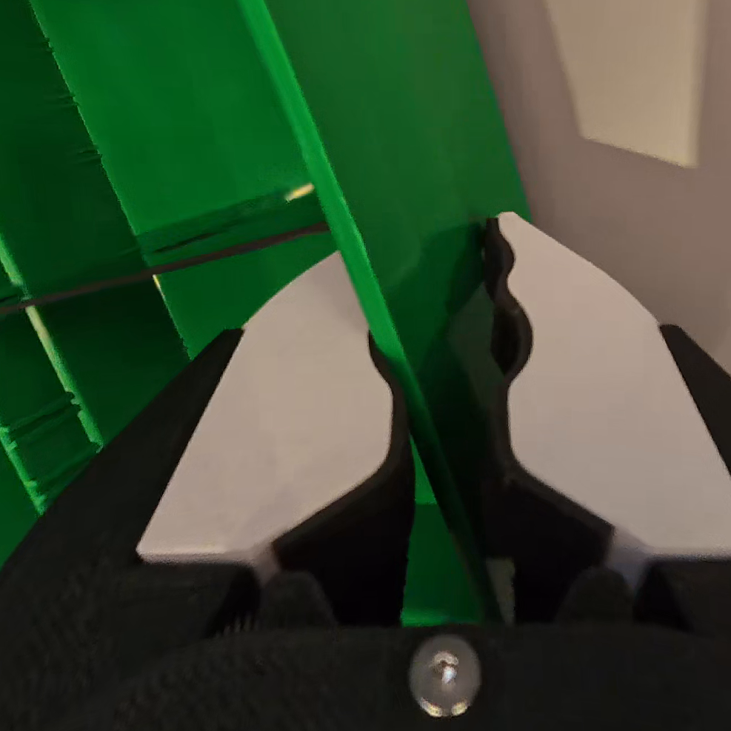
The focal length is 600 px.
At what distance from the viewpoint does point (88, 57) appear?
0.703 feet

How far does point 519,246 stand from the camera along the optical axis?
109mm

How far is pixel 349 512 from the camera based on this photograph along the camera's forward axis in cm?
7.3

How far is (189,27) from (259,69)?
0.028 m

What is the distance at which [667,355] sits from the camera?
85 mm

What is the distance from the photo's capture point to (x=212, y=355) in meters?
0.096

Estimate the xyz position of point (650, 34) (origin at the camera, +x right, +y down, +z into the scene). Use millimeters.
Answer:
(77, -89, 138)

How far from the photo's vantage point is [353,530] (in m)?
0.075

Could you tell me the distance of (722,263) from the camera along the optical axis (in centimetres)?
15.3

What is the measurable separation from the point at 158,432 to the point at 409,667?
0.045 metres

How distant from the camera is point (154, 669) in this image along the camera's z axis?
0.060m

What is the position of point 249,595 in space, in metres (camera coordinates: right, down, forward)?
(-0.011, 0.023, 0.071)
